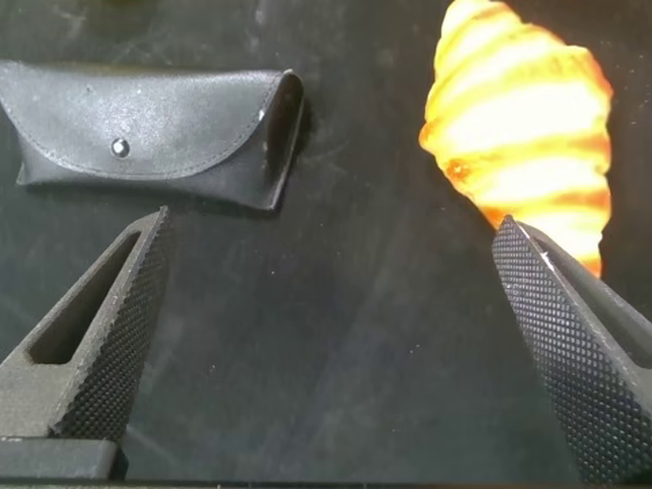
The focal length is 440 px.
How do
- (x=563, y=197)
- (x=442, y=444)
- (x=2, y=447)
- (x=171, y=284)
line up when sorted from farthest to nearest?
(x=171, y=284) → (x=442, y=444) → (x=563, y=197) → (x=2, y=447)

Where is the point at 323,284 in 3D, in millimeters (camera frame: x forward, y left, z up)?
(238, 1, -22)

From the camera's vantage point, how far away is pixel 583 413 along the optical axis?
0.289 ft

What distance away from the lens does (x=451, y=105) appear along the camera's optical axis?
0.205 metres

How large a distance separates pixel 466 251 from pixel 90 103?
0.214 meters

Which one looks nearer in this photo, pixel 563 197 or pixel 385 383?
pixel 563 197

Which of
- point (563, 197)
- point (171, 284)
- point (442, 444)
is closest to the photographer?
point (563, 197)

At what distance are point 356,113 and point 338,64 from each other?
0.102 ft

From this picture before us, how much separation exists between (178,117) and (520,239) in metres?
0.178

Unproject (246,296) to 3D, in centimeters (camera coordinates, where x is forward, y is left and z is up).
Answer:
(24.2, 4.4, -2.9)

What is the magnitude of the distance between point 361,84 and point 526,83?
0.090m

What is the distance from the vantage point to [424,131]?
0.723 feet

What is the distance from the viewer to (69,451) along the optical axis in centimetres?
6.0

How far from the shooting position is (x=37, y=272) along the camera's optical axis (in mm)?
256

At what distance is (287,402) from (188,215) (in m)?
0.118

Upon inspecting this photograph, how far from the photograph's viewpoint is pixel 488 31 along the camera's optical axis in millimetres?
209

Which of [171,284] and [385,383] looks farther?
[171,284]

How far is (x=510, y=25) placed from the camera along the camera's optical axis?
210mm

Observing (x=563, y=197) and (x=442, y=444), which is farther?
(x=442, y=444)

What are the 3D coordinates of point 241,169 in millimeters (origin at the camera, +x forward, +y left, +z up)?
(231, 45, 40)

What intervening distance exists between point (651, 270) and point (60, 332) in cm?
25.2

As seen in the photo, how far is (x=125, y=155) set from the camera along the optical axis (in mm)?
229

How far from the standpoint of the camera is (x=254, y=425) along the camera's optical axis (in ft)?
0.758
